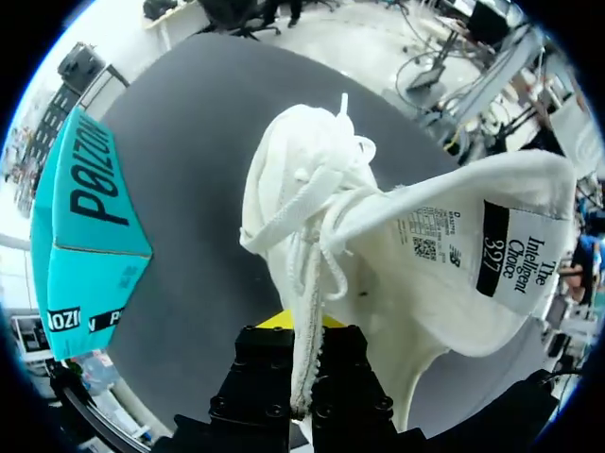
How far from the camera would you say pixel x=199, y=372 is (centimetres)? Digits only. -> 19.3
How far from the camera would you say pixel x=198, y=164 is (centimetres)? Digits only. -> 23.0
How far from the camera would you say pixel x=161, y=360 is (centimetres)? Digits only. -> 19.7
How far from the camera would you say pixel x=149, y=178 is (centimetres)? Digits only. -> 23.6
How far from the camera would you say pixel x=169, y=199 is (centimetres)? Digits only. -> 22.7
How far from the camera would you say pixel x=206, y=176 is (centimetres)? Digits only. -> 22.6
